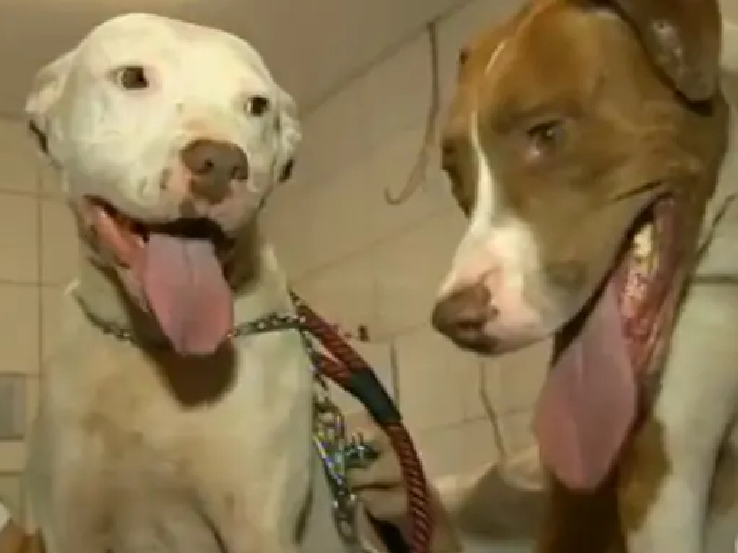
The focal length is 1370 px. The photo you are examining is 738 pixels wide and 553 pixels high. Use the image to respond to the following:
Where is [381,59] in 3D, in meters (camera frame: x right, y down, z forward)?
(0.02, -0.42, 2.63)

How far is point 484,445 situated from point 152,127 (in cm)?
113

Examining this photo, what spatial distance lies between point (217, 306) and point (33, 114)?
1.06 feet

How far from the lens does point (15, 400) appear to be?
2.68 metres

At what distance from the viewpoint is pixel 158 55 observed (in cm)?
135

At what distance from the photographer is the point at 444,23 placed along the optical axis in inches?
96.8

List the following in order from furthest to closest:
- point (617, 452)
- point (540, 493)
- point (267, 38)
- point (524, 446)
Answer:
point (267, 38) → point (524, 446) → point (540, 493) → point (617, 452)

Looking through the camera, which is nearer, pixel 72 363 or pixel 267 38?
pixel 72 363

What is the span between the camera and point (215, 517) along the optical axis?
1.27 meters

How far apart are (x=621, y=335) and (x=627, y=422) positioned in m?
0.07

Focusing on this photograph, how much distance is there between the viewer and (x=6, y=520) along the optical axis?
1406 mm

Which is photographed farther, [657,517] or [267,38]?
[267,38]

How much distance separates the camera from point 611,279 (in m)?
1.06

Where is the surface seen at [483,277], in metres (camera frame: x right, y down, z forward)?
(0.09, 0.00, 1.03)

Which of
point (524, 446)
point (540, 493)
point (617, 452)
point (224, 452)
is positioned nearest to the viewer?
point (617, 452)

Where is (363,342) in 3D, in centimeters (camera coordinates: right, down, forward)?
(-1, 12, 254)

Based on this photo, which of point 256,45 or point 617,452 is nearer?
point 617,452

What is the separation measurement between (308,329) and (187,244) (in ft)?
0.58

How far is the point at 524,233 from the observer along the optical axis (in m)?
1.05

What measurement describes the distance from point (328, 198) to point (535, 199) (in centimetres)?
174

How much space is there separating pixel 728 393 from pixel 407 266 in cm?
141

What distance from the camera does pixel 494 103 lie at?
110cm

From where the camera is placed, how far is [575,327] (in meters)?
1.07
